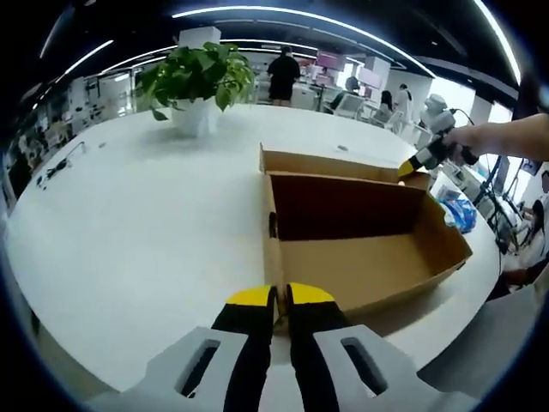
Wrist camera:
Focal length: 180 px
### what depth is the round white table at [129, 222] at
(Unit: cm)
22.0

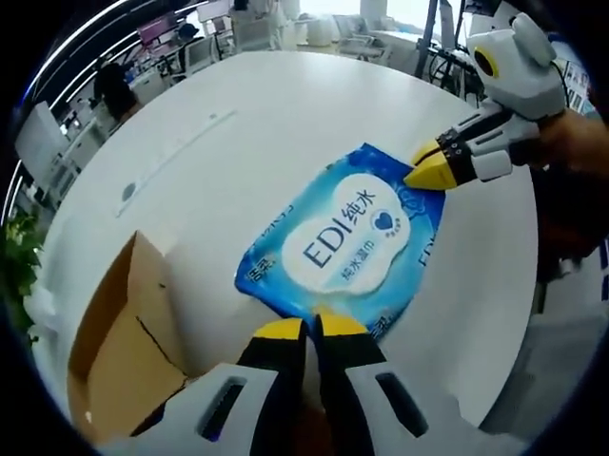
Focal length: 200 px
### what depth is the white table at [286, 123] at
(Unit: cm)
27.4

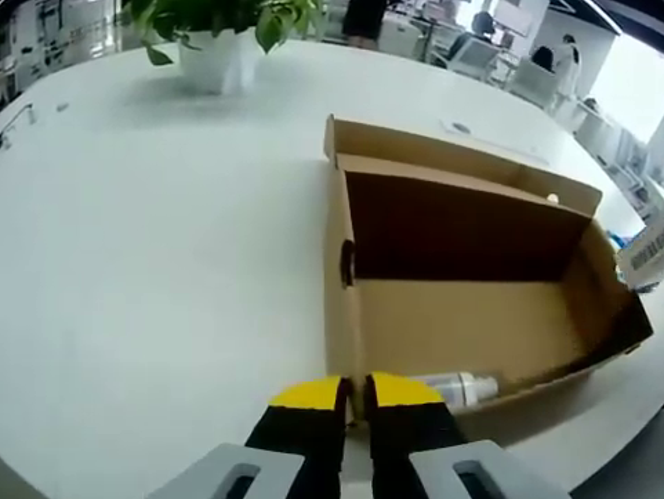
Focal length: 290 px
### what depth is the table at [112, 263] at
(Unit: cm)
21.5

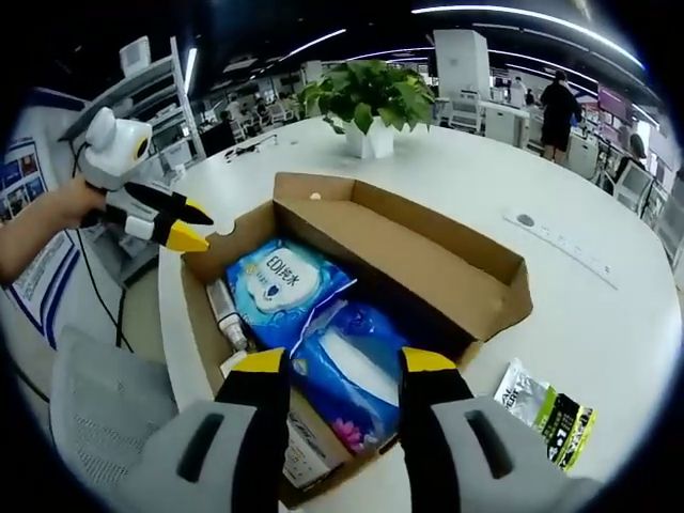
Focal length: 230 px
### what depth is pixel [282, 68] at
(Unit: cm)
464.4

